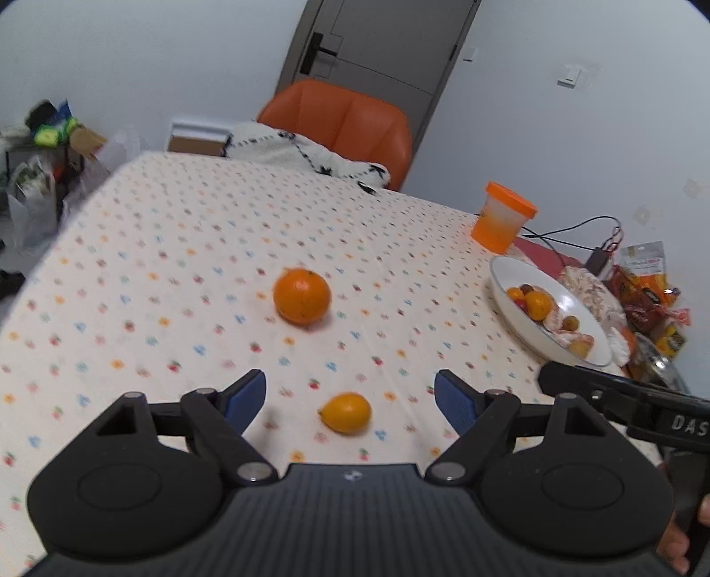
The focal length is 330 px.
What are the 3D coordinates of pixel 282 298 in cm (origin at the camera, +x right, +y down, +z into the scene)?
(-4.9, 0.1, 22.8)

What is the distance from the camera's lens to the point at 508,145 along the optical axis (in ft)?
3.88

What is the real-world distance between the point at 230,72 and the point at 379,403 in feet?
5.46

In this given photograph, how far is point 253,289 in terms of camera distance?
0.837ft

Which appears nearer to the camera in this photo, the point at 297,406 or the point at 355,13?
the point at 297,406

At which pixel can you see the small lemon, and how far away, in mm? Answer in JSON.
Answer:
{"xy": [344, 413], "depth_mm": 176}

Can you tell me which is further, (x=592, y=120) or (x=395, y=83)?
(x=395, y=83)

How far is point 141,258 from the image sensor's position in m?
0.23

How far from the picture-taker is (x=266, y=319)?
0.23 m

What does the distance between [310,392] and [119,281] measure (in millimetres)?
167

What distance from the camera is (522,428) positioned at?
8.8 cm

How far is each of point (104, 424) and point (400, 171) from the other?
94.0 centimetres

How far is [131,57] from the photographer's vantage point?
3.238 feet

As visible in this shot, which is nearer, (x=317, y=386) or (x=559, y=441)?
(x=559, y=441)

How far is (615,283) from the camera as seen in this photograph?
0.68 metres

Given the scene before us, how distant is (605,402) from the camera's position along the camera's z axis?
111 millimetres

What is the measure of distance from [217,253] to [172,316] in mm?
90

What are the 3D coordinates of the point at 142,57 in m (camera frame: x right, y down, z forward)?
(-1.004, -1.146, 1.014)

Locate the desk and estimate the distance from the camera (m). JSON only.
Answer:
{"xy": [177, 249], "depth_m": 0.259}
